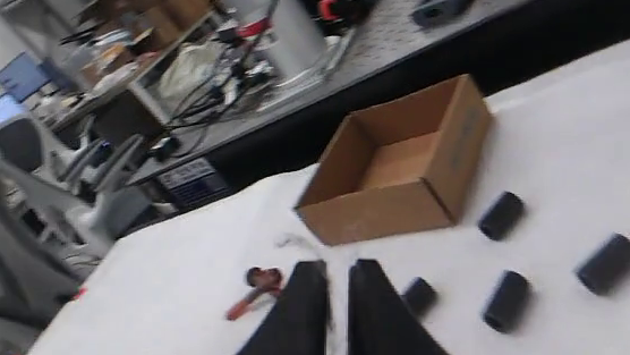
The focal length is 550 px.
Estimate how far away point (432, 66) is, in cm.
62.6
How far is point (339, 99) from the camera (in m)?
0.69
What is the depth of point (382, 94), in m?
0.67
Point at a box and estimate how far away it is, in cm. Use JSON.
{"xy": [398, 171], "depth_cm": 55.0}
